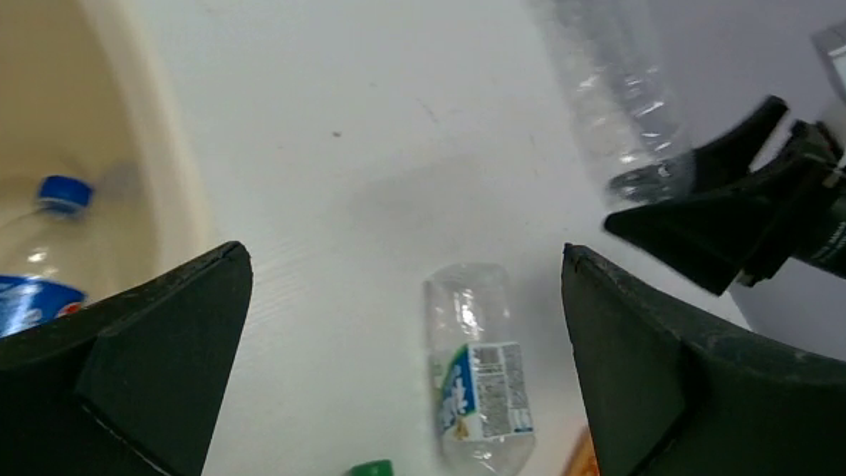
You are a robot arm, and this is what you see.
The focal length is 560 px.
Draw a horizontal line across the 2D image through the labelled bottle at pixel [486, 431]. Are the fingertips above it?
Yes.

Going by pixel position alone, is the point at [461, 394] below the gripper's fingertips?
Yes.

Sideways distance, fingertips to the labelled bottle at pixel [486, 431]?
Right: 52 millimetres.

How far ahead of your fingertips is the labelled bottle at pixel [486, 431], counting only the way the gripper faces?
~45 millimetres.

